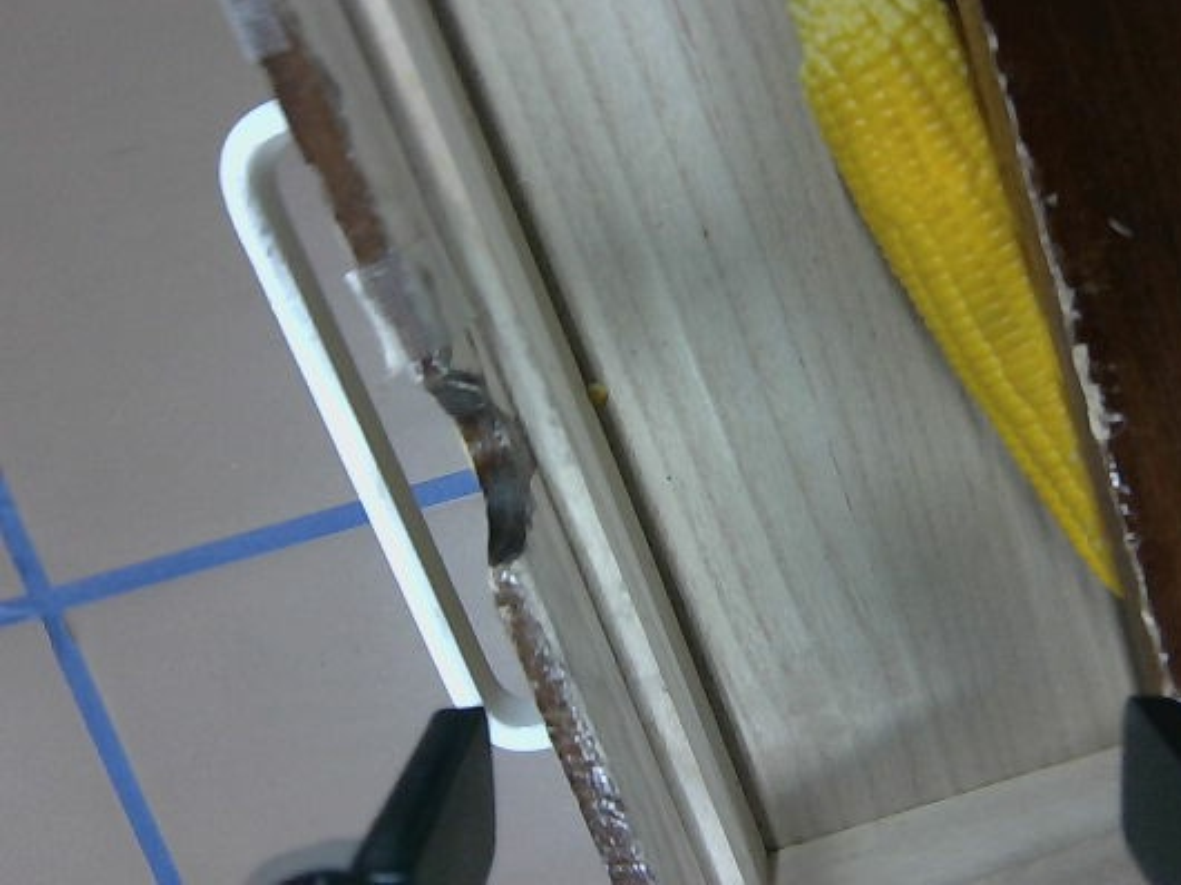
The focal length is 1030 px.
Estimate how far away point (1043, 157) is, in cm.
17.3
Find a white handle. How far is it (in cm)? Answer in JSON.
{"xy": [259, 137], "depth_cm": 22.2}
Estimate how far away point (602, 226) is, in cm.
26.1
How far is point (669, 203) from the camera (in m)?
0.26
